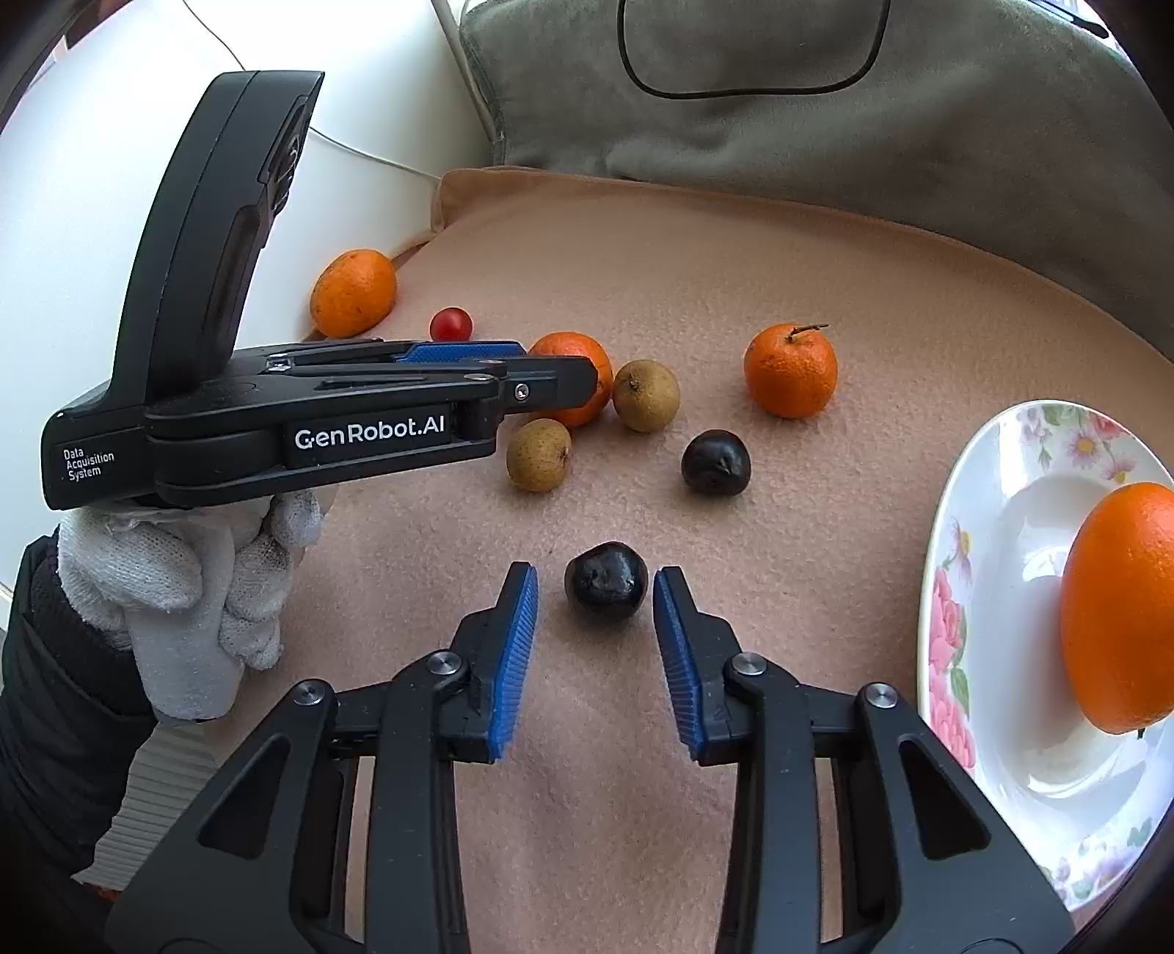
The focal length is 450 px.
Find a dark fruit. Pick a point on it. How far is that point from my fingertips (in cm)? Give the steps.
Where the fingertips would meet: pixel (593, 589), depth ≈ 12.9 cm
Dark fruit: pixel (605, 577), depth ≈ 12.6 cm
Forward = object depth - fingertip depth = 12.6 - 12.9 = -0.3 cm
Right of the fingertips ≈ 0.3 cm
Down from the fingertips ≈ -0.4 cm
Straight-line distance = sqrt(forward^2 + right^2 + down^2) = sqrt((-0.3)^2 + 0.3^2 + (-0.4)^2) = 0.6 cm
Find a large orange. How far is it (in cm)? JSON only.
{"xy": [560, 343], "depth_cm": 17.5}
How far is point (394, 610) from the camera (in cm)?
15.6
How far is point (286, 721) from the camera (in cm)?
5.4
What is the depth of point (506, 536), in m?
0.16
